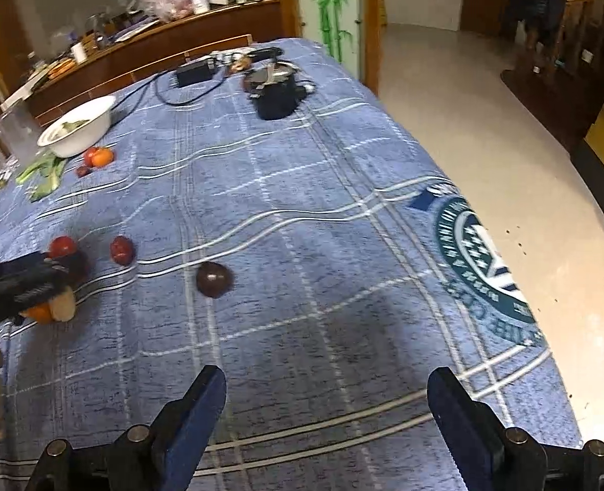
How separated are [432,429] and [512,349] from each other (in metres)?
0.073

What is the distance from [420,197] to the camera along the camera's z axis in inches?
9.35

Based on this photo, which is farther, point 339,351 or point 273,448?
point 339,351

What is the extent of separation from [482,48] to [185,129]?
13.116ft

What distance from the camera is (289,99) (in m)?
0.354

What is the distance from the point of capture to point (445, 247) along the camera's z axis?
0.203 m

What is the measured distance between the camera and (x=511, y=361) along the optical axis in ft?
0.498

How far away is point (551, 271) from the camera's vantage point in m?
0.963

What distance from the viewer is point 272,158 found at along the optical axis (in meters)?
0.314

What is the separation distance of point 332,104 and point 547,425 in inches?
14.74

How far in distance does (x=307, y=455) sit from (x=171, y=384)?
0.102m

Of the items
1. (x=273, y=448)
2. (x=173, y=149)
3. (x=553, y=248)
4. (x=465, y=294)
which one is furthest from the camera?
(x=553, y=248)

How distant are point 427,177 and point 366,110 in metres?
0.127

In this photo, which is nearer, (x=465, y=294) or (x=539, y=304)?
(x=465, y=294)

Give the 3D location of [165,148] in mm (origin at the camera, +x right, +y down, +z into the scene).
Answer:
(-172, -126, 357)

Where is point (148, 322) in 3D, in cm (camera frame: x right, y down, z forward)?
(-11.9, 5.6, 21.5)

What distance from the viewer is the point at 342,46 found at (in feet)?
3.212

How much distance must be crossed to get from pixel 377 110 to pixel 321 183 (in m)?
0.128

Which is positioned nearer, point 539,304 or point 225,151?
point 225,151

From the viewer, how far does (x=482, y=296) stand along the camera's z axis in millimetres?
177

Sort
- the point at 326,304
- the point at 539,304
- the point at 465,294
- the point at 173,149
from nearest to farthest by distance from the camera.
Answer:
the point at 465,294 < the point at 326,304 < the point at 173,149 < the point at 539,304

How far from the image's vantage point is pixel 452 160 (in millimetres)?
1400

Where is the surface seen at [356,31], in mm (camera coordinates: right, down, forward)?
(175, -780, 929)
